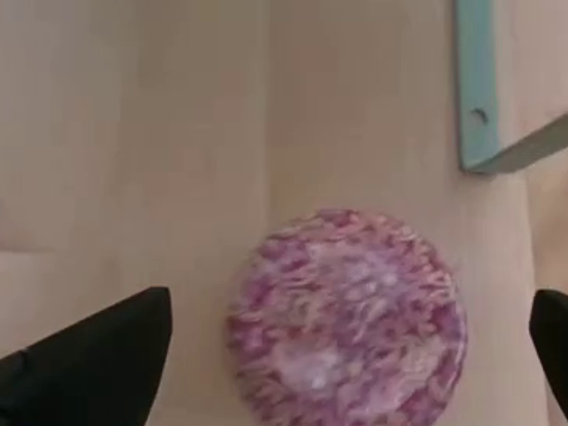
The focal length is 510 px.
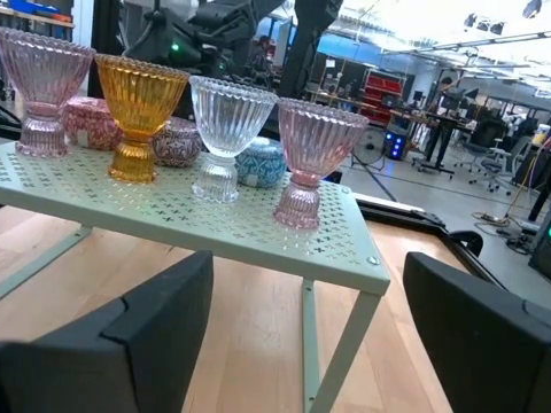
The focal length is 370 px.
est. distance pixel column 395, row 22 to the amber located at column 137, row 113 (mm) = 4276
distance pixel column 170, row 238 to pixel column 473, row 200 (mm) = 4794
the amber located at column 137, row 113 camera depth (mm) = 269
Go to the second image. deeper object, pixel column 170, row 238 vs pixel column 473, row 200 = pixel column 473, row 200
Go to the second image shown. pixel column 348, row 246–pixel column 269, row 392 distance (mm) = 140
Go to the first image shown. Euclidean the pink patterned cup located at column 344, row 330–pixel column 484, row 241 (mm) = 76
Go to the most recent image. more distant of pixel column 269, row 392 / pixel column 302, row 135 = pixel column 269, row 392
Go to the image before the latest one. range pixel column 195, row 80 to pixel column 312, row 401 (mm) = 111
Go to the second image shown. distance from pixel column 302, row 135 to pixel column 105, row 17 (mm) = 622
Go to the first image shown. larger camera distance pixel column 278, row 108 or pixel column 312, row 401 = pixel column 278, row 108
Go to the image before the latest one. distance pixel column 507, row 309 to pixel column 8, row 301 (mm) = 158
